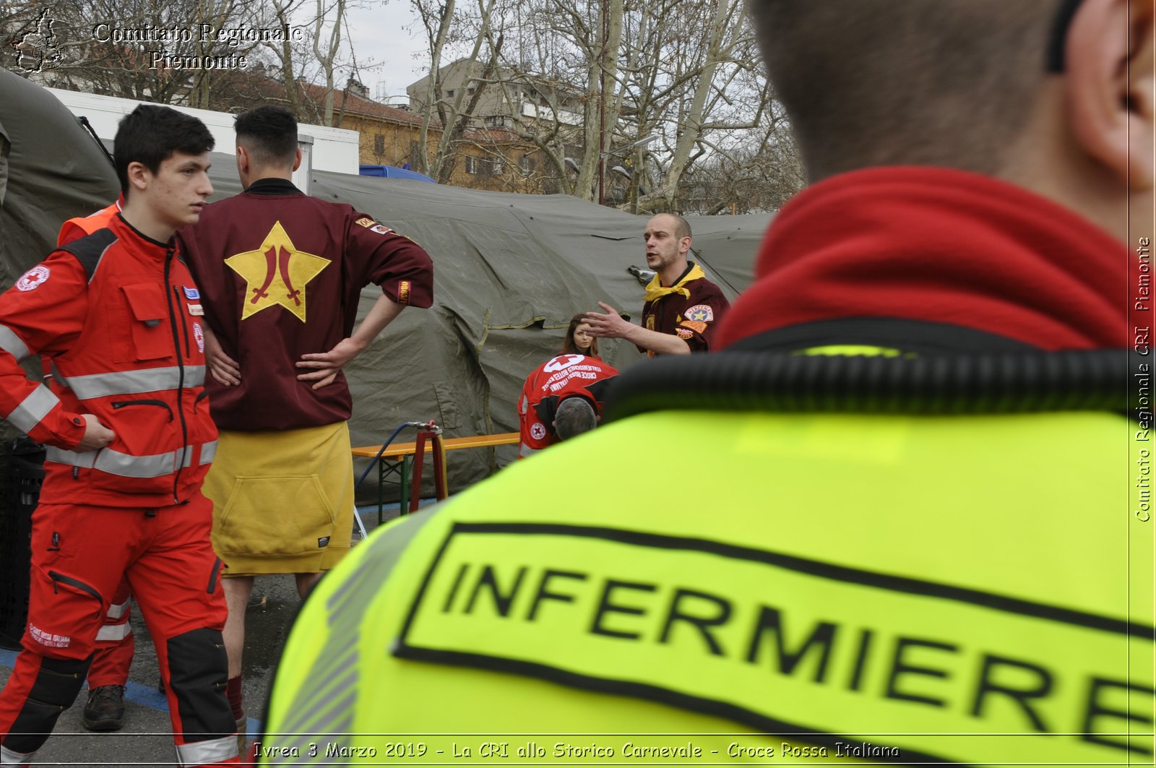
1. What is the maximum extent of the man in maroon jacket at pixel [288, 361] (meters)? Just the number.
1.78
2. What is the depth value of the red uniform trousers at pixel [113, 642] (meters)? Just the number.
3.85
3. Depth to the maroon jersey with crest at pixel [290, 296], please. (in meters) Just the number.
3.77
